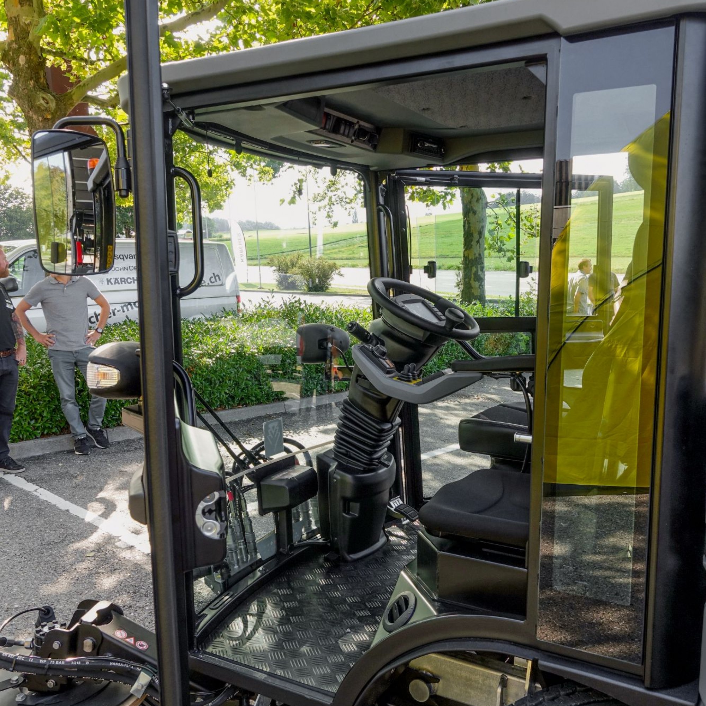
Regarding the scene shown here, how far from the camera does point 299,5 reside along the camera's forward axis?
6.27m

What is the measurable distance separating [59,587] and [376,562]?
2.14 m

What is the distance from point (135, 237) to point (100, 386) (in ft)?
1.53

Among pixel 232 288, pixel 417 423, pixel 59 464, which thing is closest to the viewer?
pixel 232 288

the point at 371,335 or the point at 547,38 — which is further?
the point at 371,335

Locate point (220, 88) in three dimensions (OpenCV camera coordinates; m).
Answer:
(-0.33, -0.66, 1.68)

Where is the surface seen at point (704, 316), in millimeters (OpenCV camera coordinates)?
(617, -64, 1174)

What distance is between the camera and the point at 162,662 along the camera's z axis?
1.37 metres

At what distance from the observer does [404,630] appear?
158cm

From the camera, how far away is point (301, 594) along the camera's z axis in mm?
2393

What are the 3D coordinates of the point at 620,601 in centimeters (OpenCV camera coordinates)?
(52, 48, 130)

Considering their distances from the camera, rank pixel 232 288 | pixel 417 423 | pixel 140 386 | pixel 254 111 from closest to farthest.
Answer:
pixel 140 386, pixel 254 111, pixel 232 288, pixel 417 423

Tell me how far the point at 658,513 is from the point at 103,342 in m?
6.78

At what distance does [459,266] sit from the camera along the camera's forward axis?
308 centimetres

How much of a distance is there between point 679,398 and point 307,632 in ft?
4.84

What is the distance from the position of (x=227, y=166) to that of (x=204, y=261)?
47 centimetres

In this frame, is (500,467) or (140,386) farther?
(500,467)

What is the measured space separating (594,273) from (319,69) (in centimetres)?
76

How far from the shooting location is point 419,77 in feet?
4.66

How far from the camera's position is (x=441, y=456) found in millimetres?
3346

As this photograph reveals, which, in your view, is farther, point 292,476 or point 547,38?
point 292,476

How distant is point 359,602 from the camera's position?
2363mm

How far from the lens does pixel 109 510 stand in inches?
193
